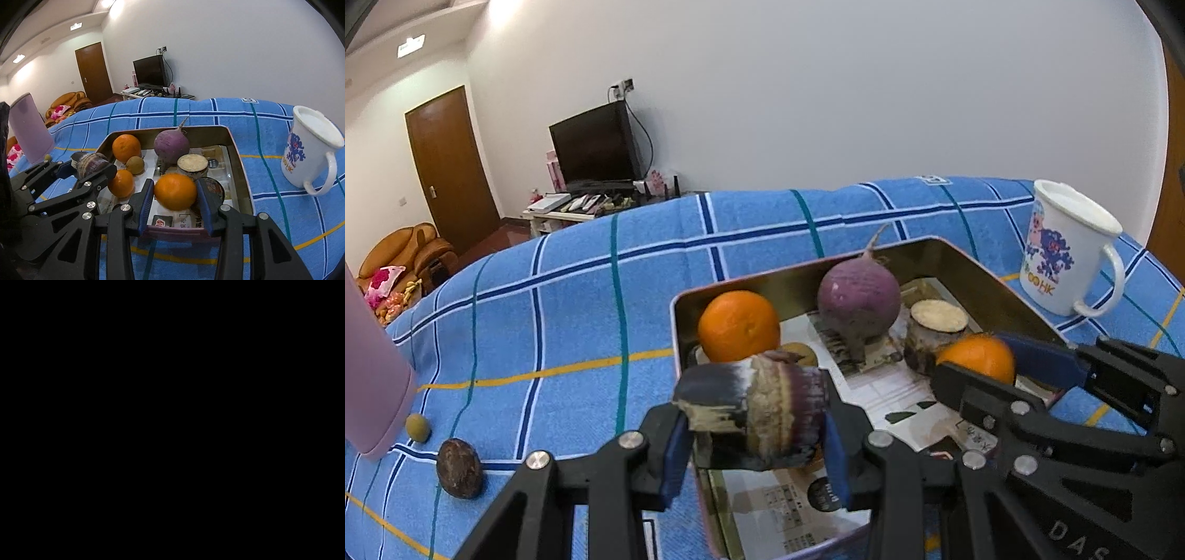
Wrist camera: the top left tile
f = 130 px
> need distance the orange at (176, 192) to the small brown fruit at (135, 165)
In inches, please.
4.1 inches
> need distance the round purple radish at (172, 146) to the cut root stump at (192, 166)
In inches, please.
1.6 inches
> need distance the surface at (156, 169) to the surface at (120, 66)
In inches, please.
133.9 inches
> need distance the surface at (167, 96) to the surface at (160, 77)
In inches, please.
14.6 inches
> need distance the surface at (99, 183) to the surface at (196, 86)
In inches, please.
58.6 inches
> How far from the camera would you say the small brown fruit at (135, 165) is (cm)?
18.4 centimetres
